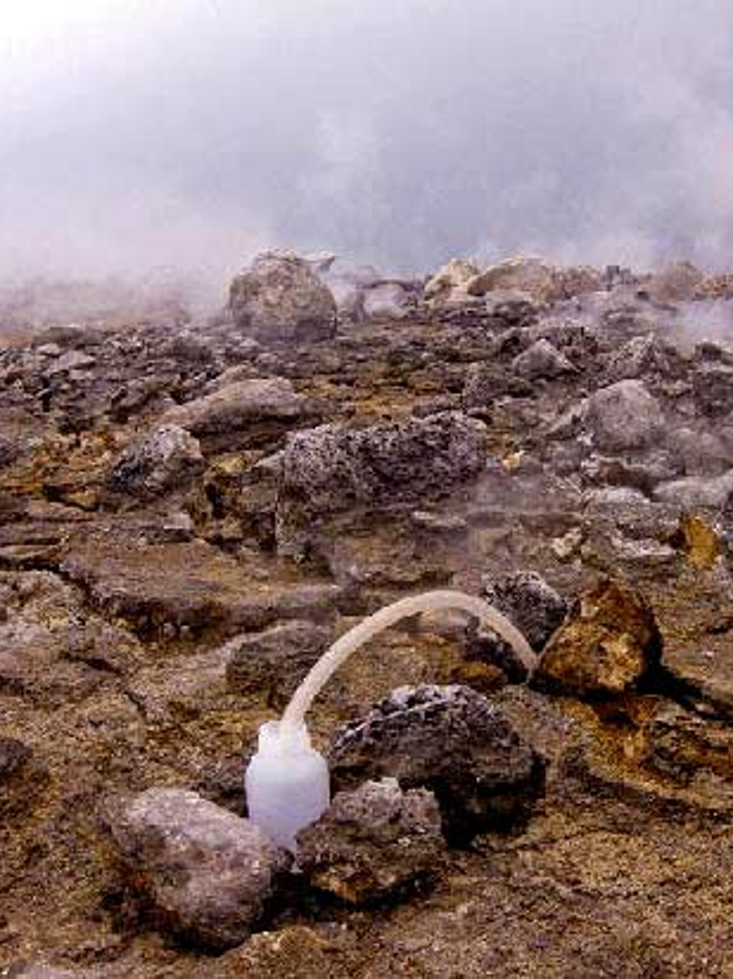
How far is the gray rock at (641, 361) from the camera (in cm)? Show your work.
Opposite edges: (605, 363), (688, 361)
Actual size: about 39.2 cm
Size in the image = sqrt((688 - 605)^2 + (363 - 361)^2) = 83 px
Focal length: about 1070 px
Distance from the camera = focal length * actual size / size in the image = 1070 * 39.2 / 83 = 505.3 cm
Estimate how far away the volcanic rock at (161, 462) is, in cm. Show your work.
Opposite edges: (106, 488), (199, 441)
Actual size: about 37.6 cm
Size in the image = sqrt((199 - 106)^2 + (488 - 441)^2) = 104 px
Distance from the camera = focal length * actual size / size in the image = 1070 * 37.6 / 104 = 386.8 cm
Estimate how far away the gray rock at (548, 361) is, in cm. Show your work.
Opposite edges: (512, 365), (574, 365)
Actual size: about 31.1 cm
Size in the image = 574 - 512 = 62 px
Distance from the camera = focal length * actual size / size in the image = 1070 * 31.1 / 62 = 536.7 cm
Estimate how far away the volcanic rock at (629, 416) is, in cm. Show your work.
Opposite edges: (582, 417), (665, 417)
Actual size: about 31.4 cm
Size in the image = 665 - 582 = 83 px
Distance from the camera = focal length * actual size / size in the image = 1070 * 31.4 / 83 = 404.8 cm
